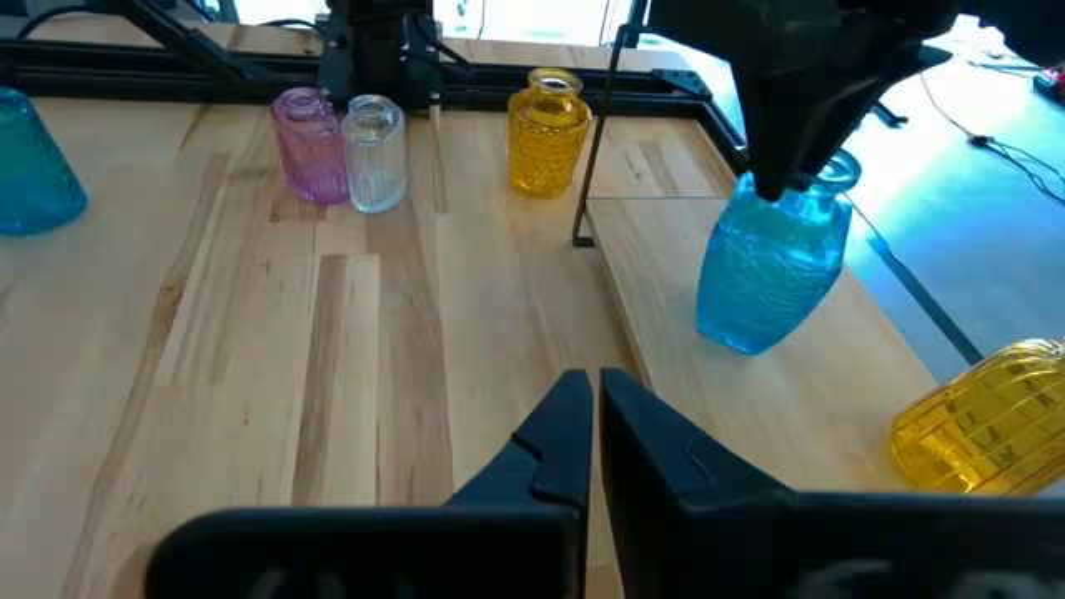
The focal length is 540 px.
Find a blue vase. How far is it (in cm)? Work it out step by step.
Pixel: (777, 240)
Endpoints: (712, 235), (840, 261)
Apparent span = sqrt((840 - 712)^2 + (261 - 235)^2) = 131 px
True span: about 6.7 cm
Depth = focal length * true span / apparent span = 540 * 6.7 / 131 = 27.6 cm
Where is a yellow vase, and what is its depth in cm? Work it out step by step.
Pixel: (549, 115)
Endpoints: (549, 69), (549, 197)
Apparent span = 197 - 69 = 128 px
True span: about 11.0 cm
Depth = focal length * true span / apparent span = 540 * 11.0 / 128 = 46.4 cm
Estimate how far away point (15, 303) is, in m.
0.350
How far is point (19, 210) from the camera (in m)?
0.375
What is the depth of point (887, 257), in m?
1.963
